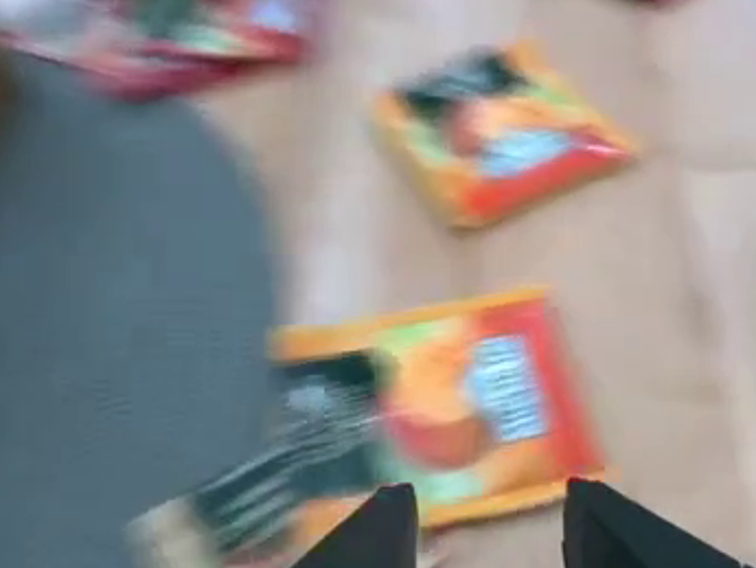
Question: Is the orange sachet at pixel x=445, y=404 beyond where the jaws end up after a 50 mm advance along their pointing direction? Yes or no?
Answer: Yes.

